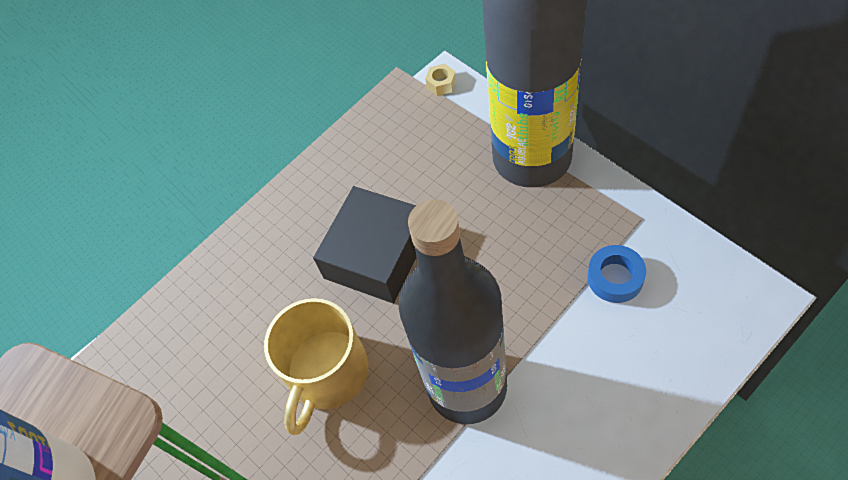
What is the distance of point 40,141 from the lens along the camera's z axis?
179.5 cm

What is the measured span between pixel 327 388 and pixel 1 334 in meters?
1.180

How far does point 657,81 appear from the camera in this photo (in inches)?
35.36

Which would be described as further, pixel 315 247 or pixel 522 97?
pixel 315 247

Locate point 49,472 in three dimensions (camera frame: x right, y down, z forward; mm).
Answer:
(-171, 106, 340)

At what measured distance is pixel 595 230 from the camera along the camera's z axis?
30.30 inches

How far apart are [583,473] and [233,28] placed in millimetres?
1594

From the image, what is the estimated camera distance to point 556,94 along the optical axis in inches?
26.75

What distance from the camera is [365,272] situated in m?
0.722

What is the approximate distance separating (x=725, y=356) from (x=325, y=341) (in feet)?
1.252

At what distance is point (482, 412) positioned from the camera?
663 millimetres

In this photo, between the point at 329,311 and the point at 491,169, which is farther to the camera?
the point at 491,169

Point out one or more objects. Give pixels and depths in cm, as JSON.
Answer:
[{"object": "box", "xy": [368, 245], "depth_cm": 73.7}, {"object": "bottle", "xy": [453, 319], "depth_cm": 50.7}]

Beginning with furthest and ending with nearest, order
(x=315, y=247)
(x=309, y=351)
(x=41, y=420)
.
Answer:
(x=315, y=247) → (x=309, y=351) → (x=41, y=420)

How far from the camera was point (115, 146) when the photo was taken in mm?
1758

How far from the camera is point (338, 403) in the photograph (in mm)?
702

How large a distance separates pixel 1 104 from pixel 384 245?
157.2cm

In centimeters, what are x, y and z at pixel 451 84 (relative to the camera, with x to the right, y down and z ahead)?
(3.2, -18.3, 87.4)
